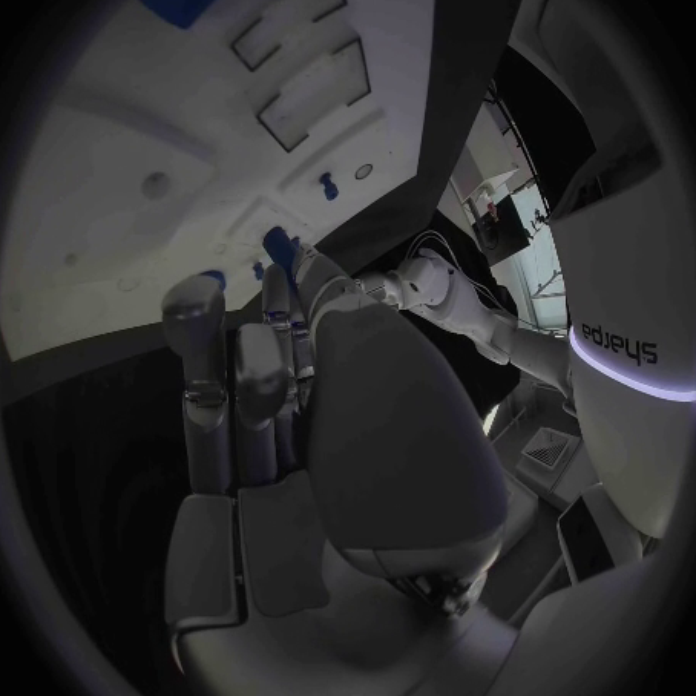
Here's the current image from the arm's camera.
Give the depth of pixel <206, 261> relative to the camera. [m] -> That's 0.188 m.
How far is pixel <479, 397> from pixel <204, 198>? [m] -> Best guess: 1.776 m.
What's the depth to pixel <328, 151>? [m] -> Roughly 0.148 m from the viewpoint.
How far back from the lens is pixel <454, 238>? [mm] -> Depth: 1257 mm.
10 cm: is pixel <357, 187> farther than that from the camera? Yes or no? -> yes
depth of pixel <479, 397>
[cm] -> 141.8 cm from the camera.
